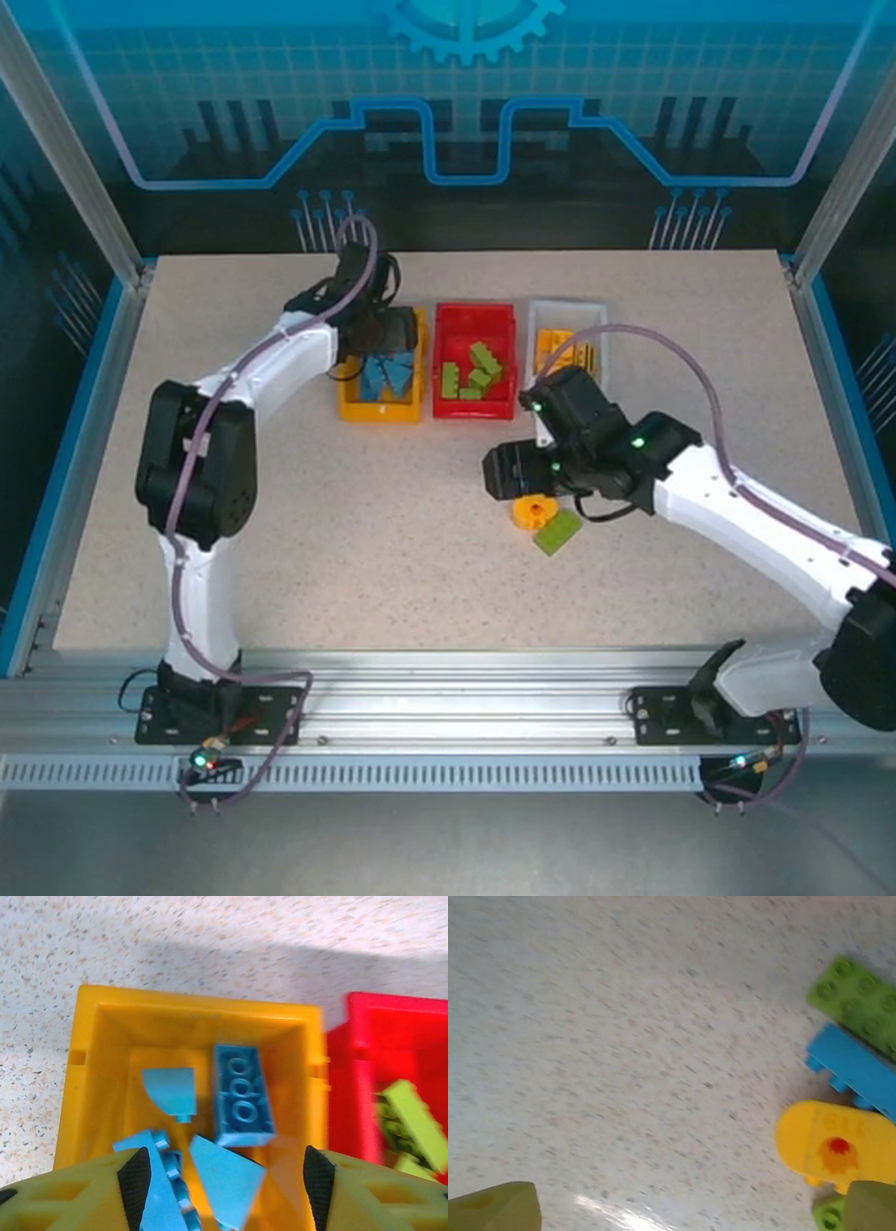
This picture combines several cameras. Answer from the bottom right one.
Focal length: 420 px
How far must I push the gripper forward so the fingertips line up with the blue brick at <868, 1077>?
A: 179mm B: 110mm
B
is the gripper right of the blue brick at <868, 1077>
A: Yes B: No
B
